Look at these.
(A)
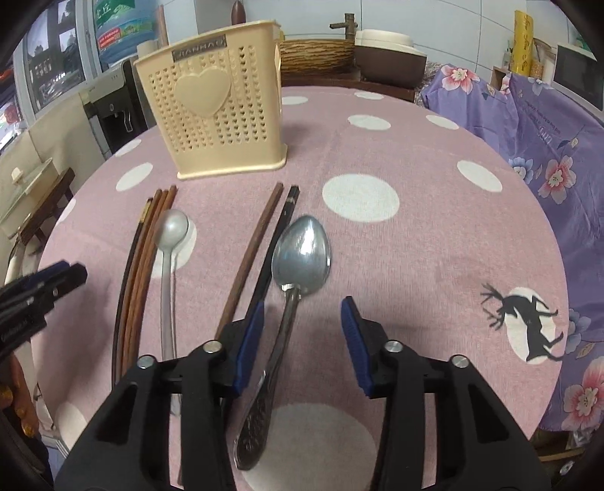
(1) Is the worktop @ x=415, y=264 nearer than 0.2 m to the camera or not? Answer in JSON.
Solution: {"estimate": true}
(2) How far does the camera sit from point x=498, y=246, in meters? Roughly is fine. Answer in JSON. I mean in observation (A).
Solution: {"estimate_m": 0.15}
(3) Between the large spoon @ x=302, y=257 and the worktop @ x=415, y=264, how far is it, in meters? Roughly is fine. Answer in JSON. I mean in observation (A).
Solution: {"estimate_m": 0.08}
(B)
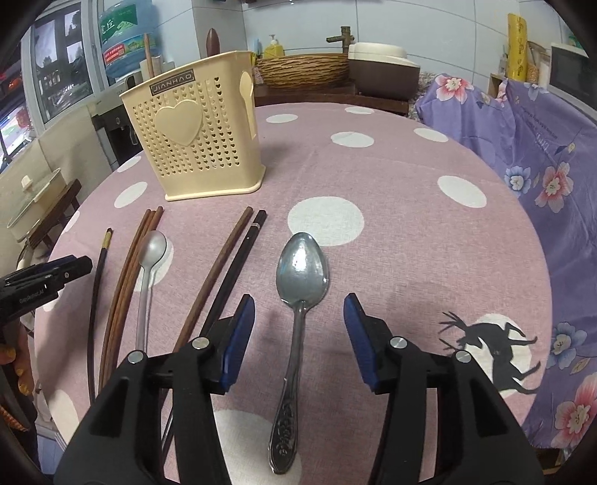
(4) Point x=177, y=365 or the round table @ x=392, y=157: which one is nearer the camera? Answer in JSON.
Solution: {"estimate": "point x=177, y=365"}
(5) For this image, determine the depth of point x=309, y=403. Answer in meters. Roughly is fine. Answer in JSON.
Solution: {"estimate_m": 0.11}
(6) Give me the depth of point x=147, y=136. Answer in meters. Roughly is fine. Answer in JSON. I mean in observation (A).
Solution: {"estimate_m": 0.39}
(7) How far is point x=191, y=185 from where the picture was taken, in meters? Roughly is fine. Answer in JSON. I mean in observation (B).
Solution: {"estimate_m": 0.25}
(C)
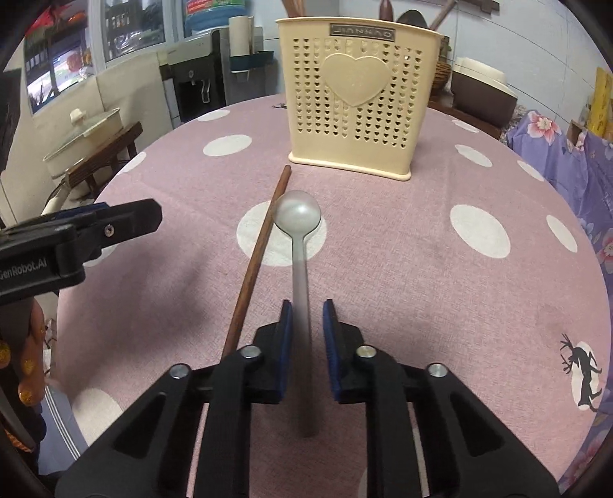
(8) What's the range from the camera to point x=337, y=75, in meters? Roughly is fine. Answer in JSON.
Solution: {"estimate_m": 0.16}
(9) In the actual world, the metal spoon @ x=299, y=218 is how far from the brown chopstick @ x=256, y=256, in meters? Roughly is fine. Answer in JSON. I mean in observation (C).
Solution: {"estimate_m": 0.04}
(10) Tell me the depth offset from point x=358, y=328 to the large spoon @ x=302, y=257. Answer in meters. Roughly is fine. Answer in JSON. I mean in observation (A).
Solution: {"estimate_m": 0.05}
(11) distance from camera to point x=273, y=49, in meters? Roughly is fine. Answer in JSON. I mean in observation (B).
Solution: {"estimate_m": 0.84}
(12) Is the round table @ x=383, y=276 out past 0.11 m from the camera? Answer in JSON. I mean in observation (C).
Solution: {"estimate": true}
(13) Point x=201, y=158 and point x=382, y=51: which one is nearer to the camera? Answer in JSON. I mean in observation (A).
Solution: {"estimate": "point x=201, y=158"}
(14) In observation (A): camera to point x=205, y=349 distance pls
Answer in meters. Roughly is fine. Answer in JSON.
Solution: {"estimate_m": 0.07}
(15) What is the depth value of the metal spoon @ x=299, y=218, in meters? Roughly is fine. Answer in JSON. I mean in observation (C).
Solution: {"estimate_m": 0.17}
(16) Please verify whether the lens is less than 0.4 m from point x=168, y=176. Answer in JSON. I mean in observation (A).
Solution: {"estimate": true}
